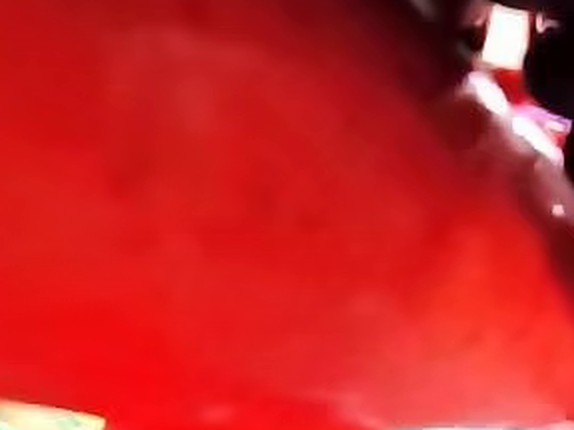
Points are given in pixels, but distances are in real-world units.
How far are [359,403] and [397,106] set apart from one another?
0.04m

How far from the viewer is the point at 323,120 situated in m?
0.07

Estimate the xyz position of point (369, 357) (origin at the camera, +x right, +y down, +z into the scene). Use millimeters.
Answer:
(11, 19, 80)

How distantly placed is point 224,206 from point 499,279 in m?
0.04

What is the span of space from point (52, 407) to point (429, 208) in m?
0.05

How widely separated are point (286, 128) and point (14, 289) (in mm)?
34

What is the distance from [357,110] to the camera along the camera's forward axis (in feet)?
0.24

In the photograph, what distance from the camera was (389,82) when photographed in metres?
0.08

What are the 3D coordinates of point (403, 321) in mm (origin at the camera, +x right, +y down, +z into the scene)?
(15, 14, 78)

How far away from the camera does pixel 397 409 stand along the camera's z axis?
0.08 m

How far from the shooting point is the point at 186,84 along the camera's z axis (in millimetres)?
68

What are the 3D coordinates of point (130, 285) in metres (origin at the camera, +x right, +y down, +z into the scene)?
(-0.017, 0.008, 0.071)

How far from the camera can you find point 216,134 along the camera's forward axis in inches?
2.72

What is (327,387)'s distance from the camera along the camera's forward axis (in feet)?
0.27

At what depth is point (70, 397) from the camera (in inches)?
2.97

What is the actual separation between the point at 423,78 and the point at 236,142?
0.03 meters

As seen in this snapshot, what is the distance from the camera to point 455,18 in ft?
0.27
